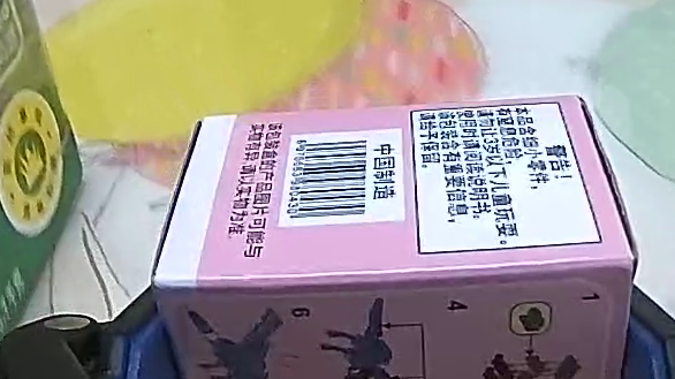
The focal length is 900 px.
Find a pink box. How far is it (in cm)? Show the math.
Position in the image: (397, 300)
Endpoints: (166, 325), (629, 300)
Span in pixels = √((629 − 166)² + (325 − 300)²) = 464 px
Real span ≈ 6.4 cm
Depth = focal length × real span ÷ span in pixels = 900 × 6.4 ÷ 464 = 12.4 cm
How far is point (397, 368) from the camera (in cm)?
12.3
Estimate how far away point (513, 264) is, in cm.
11.5
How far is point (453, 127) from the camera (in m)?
0.140
